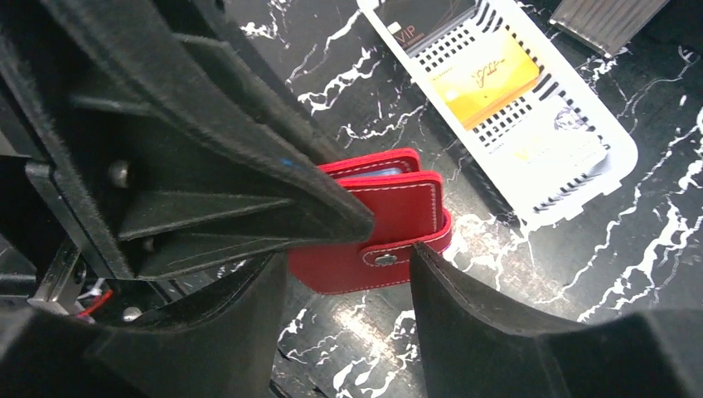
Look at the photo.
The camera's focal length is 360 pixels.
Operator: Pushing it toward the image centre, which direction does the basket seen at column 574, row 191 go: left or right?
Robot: Left.
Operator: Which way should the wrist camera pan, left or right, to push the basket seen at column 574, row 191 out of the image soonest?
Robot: Left.
